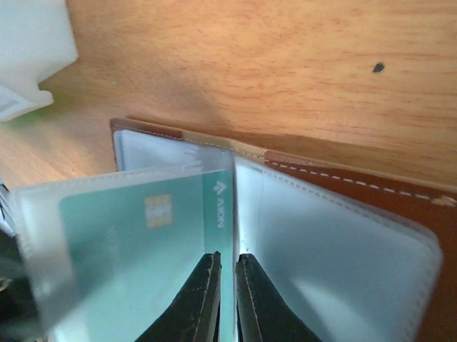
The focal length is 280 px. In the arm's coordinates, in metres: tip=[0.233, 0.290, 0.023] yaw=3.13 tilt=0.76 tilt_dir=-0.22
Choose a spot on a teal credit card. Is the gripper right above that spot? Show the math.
Teal credit card: pixel (138, 239)
Where the gripper would land: (251, 252)
Offset right in the picture ≈ -0.017 m
Offset up in the picture ≈ 0.014 m
Picture right, in the arm's axes = (cos(yaw), sin(yaw)) = (cos(3.13), sin(3.13)) = (-1.000, 0.012)
Picture up, in the arm's axes = (-sin(yaw), cos(yaw)) = (-0.012, -1.000)
Move = offset right × picture right + offset up × picture up = -0.017 × (-1.000, 0.012) + 0.014 × (-0.012, -1.000) = (0.017, -0.014) m
Goal = tip + move = (0.233, 0.290) + (0.017, -0.014) = (0.250, 0.276) m
Distance to move = √(0.017² + (-0.014)²) = 0.022 m
Lined up (within 0.02 m)? 0.022 ≥ 0.02, so no
